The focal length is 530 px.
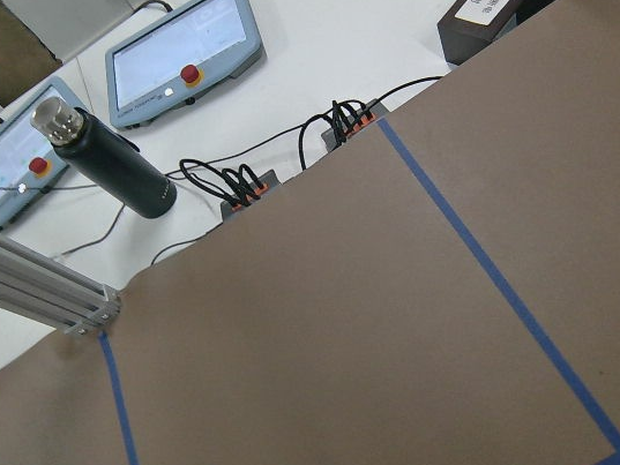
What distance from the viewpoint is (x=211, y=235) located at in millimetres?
629

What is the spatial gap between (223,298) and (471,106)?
338 millimetres

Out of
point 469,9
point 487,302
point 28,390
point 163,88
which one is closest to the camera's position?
point 487,302

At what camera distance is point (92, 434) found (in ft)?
1.878

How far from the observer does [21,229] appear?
0.943 m

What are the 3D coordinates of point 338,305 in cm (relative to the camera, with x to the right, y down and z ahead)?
(2.9, 7.2, 52.9)

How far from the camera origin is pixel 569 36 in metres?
0.559

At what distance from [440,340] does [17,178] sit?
32.55 inches

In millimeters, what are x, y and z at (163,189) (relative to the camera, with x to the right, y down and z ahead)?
(-221, -64, 806)

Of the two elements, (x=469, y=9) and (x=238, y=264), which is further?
(x=469, y=9)

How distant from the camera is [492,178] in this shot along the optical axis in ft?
1.722

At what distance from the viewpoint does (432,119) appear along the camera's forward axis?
580 mm

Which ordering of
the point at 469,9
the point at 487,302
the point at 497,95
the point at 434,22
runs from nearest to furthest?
1. the point at 487,302
2. the point at 497,95
3. the point at 469,9
4. the point at 434,22

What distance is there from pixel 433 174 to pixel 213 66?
1.613 ft

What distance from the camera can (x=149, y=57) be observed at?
3.179 feet

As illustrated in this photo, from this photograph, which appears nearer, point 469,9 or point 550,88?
point 550,88

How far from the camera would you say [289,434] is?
0.491 metres

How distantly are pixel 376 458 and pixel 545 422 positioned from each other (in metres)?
0.141

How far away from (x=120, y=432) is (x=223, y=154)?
43.1 centimetres

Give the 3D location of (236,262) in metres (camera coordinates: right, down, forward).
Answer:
(-0.083, 0.034, 0.599)

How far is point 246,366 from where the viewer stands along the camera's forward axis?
21.20 inches

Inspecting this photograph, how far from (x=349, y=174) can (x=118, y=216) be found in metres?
0.447

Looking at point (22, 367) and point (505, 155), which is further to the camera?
point (22, 367)
